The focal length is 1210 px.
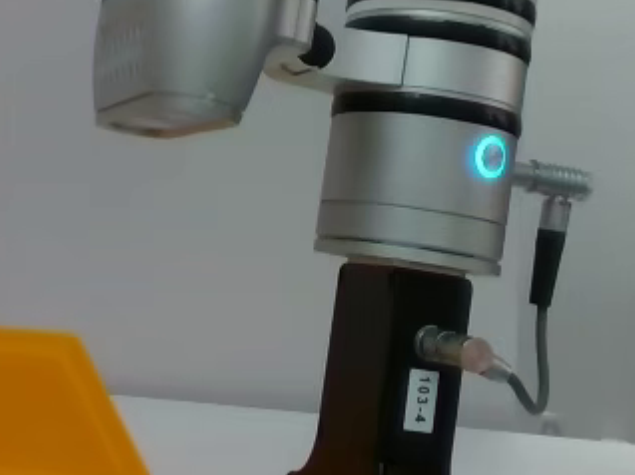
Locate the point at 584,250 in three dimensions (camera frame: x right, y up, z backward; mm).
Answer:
(565, -26, -2676)

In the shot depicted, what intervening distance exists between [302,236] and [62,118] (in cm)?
19.3

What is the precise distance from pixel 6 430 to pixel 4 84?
0.405 metres

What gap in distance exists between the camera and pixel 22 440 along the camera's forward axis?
20.56 inches

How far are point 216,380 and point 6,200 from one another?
7.95 inches

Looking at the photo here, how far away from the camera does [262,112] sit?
0.835 meters

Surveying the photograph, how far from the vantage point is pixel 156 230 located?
85.8cm

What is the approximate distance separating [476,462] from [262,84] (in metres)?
0.285

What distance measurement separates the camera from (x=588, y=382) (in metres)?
2.726

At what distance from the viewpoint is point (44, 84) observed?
2.825 feet

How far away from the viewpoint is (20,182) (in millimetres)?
872

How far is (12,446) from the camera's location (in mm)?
524

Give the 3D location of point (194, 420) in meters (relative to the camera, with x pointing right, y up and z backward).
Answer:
(-0.082, -0.122, -0.813)

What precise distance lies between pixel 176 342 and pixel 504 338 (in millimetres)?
226

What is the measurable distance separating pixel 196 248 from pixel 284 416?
13.2 cm

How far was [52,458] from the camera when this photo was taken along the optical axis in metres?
0.520

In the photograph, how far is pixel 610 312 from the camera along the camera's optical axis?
8.817ft

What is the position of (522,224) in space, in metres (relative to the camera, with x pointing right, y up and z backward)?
(0.139, 0.009, -0.850)
